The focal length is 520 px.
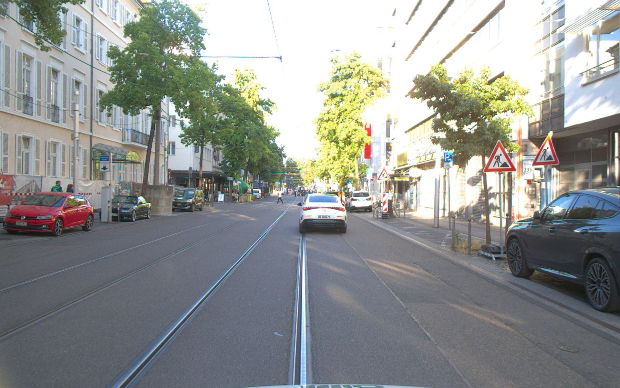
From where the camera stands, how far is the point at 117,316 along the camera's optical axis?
6.34m

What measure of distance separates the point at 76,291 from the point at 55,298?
0.58m

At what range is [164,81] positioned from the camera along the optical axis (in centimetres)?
3127

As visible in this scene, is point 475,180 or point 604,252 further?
point 475,180

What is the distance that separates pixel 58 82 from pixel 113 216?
9.01 metres

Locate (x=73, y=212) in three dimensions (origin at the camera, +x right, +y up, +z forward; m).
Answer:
(-8.98, -0.76, 19.37)

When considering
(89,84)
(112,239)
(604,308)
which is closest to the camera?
(604,308)

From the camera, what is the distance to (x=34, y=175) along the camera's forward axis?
27052 mm

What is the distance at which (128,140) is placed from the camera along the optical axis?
137 feet

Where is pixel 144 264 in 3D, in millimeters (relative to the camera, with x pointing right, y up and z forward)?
(-3510, -1457, 10748)

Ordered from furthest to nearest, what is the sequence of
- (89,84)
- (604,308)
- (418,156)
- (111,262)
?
(418,156), (89,84), (111,262), (604,308)

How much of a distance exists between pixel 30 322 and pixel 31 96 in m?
24.5

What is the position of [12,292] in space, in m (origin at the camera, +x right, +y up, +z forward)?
(-4.53, -1.44, 7.81)

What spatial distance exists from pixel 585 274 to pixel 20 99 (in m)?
26.2

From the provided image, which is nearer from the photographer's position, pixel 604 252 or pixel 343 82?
pixel 604 252

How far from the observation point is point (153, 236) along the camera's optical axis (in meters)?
17.2

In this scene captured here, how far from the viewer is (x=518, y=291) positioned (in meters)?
8.69

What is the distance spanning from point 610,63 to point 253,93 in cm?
5168

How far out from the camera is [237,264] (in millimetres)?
11181

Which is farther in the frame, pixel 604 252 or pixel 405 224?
pixel 405 224

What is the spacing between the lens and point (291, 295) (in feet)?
25.3

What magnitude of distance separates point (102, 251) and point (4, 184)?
42.5 feet

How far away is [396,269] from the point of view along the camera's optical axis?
34.8ft
